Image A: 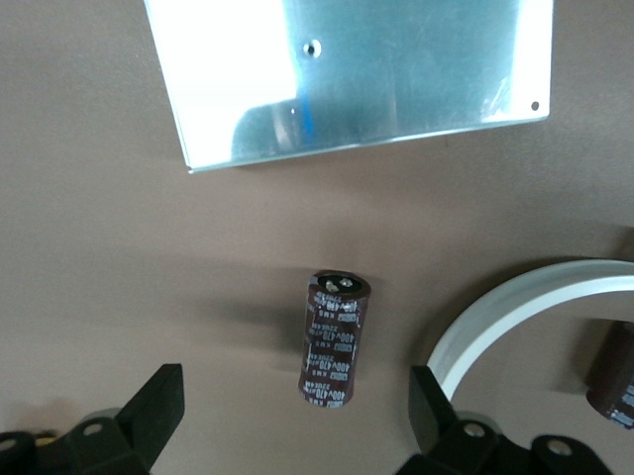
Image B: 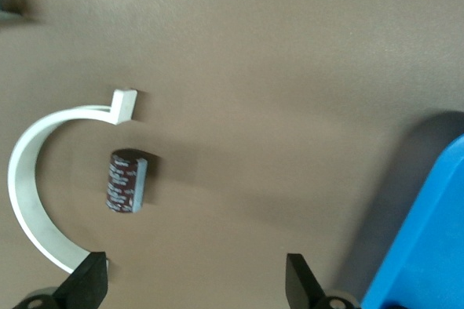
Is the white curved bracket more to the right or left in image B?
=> left
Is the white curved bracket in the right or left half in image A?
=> right
